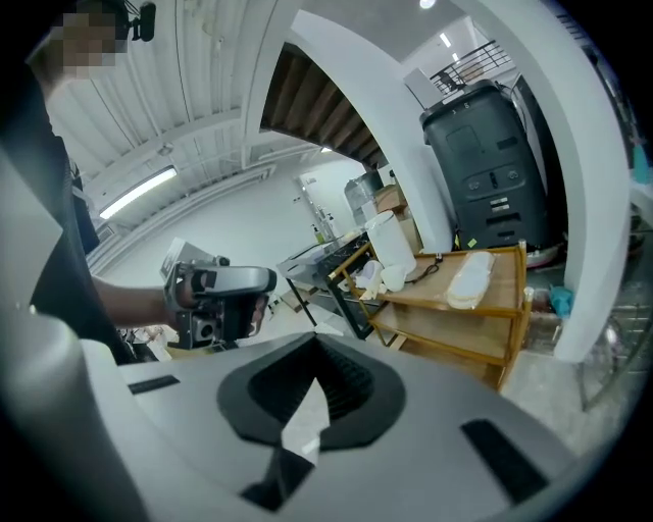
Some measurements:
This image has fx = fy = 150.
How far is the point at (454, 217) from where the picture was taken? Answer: It's about 1.05 metres away.
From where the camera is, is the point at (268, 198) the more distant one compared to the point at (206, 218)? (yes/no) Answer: Yes.
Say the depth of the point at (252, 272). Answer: Around 0.15 metres.
